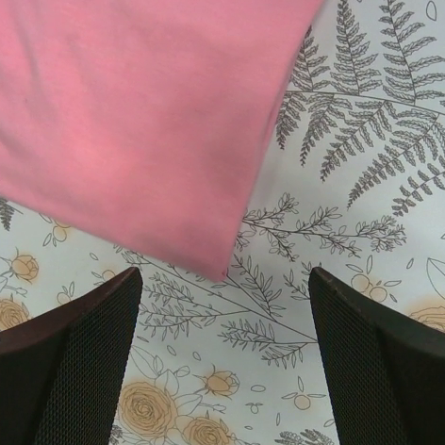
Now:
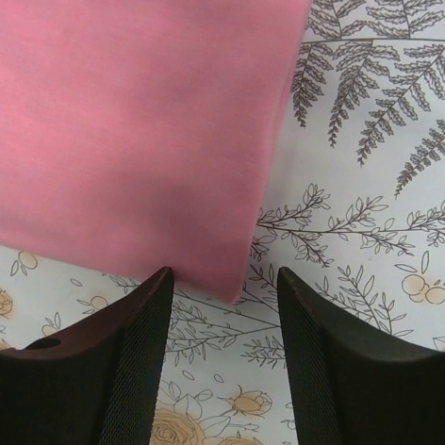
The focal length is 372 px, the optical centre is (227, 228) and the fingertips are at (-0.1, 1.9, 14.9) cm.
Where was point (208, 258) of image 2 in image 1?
[201, 242]
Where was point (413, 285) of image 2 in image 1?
[360, 283]
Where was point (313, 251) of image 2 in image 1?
[283, 247]
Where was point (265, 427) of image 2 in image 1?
[231, 409]
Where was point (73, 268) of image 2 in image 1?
[96, 241]
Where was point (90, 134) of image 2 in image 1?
[131, 135]
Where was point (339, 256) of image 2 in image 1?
[303, 253]
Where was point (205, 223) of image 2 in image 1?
[202, 213]
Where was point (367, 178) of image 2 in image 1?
[326, 192]
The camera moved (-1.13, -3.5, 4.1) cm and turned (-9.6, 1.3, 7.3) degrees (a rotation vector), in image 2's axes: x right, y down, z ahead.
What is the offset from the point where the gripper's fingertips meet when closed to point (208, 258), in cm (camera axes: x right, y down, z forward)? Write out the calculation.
Same point in image 1: (201, 242)
Lens distortion: small
Corrected for the turn = (201, 242) rotated by (9.6, -1.3, -7.3) degrees = (190, 183)
Shift in y = 183 - 258 = -75 px
Pixels from centre = 183 - 228 = -45 px
Depth = (focal length * move down - pixels from centre * move ahead) / shift = (372 * (-3.5) - (-45) * 4.1) / (-75) = (-1302 - (-184.5)) / (-75) = -1117.5 / (-75) = 14.9 cm
Right of the camera = (x - centre x) * depth / focal length = (208 - 227) * 14.9 / 372 = -0.8 cm
Down from the camera = (y - centre y) * depth / focal length = (258 - 228) * 14.9 / 372 = 1.2 cm
From the fingertips = (right, down, depth) - fingertips = (-0.8, 1.2, 14.9) - (-0.1, 1.9, 14.9) = (-0.7, -0.7, 0.0) cm
Would the fingertips close on that exact spot? maybe
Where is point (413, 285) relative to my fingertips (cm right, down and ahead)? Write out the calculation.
Same point in image 1: (360, 283)
Lens distortion: small
Corrected for the turn = (360, 283) rotated by (9.6, -1.3, -7.3) degrees = (352, 204)
Shift in y = 204 - 285 = -81 px
Pixels from centre = 204 - 228 = -24 px
Depth = (focal length * move down - pixels from centre * move ahead) / shift = (372 * (-3.5) - (-24) * 4.1) / (-81) = (-1302 - (-98.4)) / (-81) = -1203.6 / (-81) = 14.9 cm
Right of the camera = (x - centre x) * depth / focal length = (413 - 227) * 14.9 / 372 = 7.5 cm
Down from the camera = (y - centre y) * depth / focal length = (285 - 228) * 14.9 / 372 = 2.3 cm
From the fingertips = (right, down, depth) - fingertips = (7.5, 2.3, 14.9) - (-0.1, 1.9, 14.9) = (7.6, 0.4, 0.0) cm
Would the fingertips close on that exact spot? no
